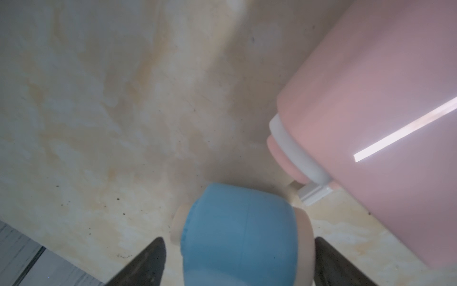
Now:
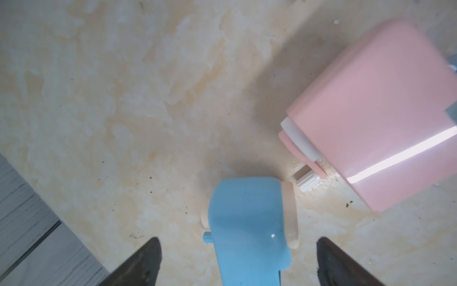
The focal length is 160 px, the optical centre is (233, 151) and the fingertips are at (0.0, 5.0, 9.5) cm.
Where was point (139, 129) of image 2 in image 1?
[83, 143]
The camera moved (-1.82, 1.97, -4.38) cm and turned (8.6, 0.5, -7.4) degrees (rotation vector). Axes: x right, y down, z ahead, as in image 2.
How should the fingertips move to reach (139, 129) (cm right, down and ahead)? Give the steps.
Match in image 1: (83, 143)
Lens distortion: small
Corrected for the turn = (83, 143) rotated by (-8.6, -0.5, 7.4) degrees = (82, 148)
Shift in x = 82 − 139 = -57 px
Pixels from centre = 82 − 233 = -151 px
Depth = (focal length × move right − pixels from centre × move ahead) ÷ shift = (160 × (-1.82) − (-151) × (-4.38)) ÷ (-57) = (-291.2 − 661.38) ÷ (-57) = -952.58 ÷ (-57) = 16.7 cm
Right of the camera = (x − centre x) × depth ÷ focal length = (139 − 233) × 16.7 ÷ 160 = -9.8 cm
Down from the camera = (y − centre y) × depth ÷ focal length = (129 − 151) × 16.7 ÷ 160 = -2.3 cm
Offset = (right, down, depth) − fingertips = (-9.8, -2.3, 16.7) − (0.0, 5.0, 9.5) = (-9.8, -7.3, 7.2) cm
Would closing now pinch that exact spot? no
